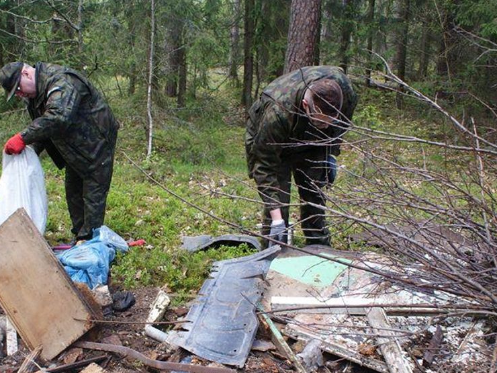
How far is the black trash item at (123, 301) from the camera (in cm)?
337.7
